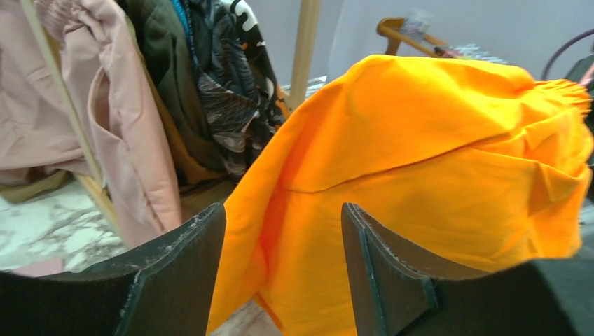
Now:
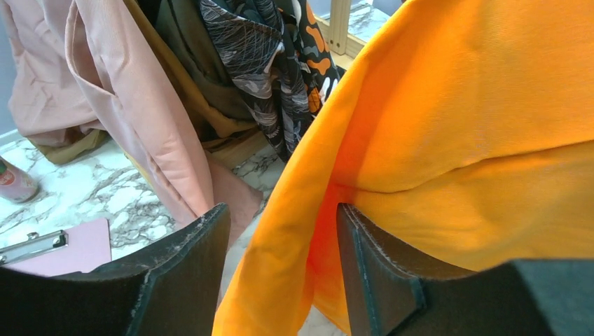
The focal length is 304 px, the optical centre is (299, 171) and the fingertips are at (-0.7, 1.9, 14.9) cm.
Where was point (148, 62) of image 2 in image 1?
[155, 118]
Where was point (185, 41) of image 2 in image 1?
[182, 104]
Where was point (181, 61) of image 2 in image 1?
[173, 118]
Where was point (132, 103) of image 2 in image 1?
[138, 148]
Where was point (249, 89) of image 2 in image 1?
[226, 144]
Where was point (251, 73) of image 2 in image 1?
[230, 132]
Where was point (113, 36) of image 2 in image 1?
[134, 97]
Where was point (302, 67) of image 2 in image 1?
[270, 130]
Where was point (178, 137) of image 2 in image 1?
[169, 177]
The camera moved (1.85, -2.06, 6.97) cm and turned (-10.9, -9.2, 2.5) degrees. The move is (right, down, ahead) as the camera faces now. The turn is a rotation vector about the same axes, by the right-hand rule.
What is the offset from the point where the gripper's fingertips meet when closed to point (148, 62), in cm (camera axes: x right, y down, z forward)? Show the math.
Same point in image 1: (155, 118)
Lens distortion: small
Corrected for the turn = (155, 118) rotated by (10.9, 9.2, -2.5) degrees = (202, 66)
Disparity in x = 202 − 148 = 54 px
Pixels from centre = 202 − 299 = -97 px
Depth = (focal length × move right − pixels from centre × move ahead) ÷ disparity = (304 × 1.85 − (-97) × 6.97) ÷ 54 = (562.4 − (-676.09)) ÷ 54 = 1238.49 ÷ 54 = 22.9 cm
Right of the camera ≈ -11.5 cm
Down from the camera ≈ -8.4 cm
From the fingertips = (right, down, depth) − fingertips = (-11.5, -8.4, 22.9) − (-0.7, 1.9, 14.9) = (-10.8, -10.3, 8.0) cm
Between the fingers? no
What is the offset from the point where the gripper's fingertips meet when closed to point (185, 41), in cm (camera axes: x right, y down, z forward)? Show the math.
Same point in image 1: (182, 104)
Lens distortion: small
Corrected for the turn = (182, 104) rotated by (10.9, 9.2, -2.5) degrees = (226, 49)
Disparity in x = 226 − 185 = 41 px
Pixels from centre = 226 − 299 = -73 px
Depth = (focal length × move right − pixels from centre × move ahead) ÷ disparity = (304 × 1.85 − (-73) × 6.97) ÷ 41 = (562.4 − (-508.81)) ÷ 41 = 1071.21 ÷ 41 = 26.1 cm
Right of the camera ≈ -9.9 cm
Down from the camera ≈ -11.3 cm
From the fingertips = (right, down, depth) − fingertips = (-9.9, -11.3, 26.1) − (-0.7, 1.9, 14.9) = (-9.2, -13.2, 11.2) cm
Between the fingers? no
